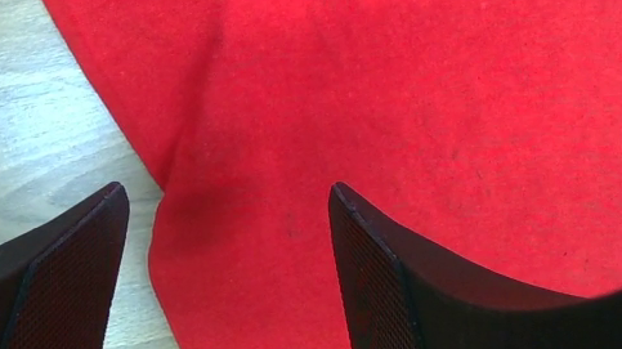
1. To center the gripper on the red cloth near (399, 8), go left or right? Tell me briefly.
Going by the photo, right.
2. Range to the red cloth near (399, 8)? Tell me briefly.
Approximately 8.1 inches.
